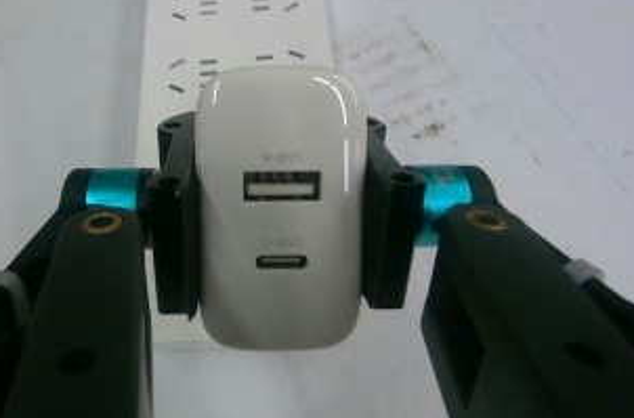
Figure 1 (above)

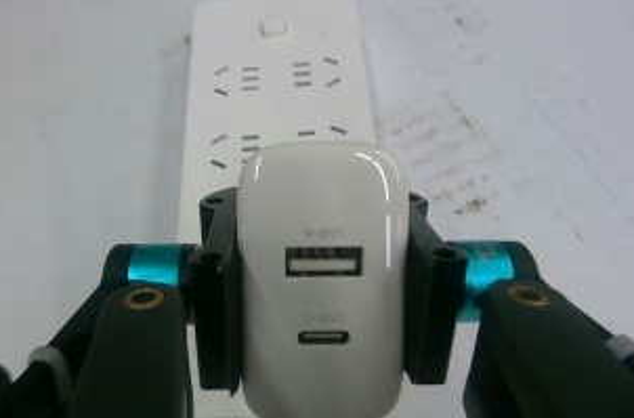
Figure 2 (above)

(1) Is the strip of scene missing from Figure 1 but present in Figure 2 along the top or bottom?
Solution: top
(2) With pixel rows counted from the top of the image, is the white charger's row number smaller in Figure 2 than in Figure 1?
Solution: no
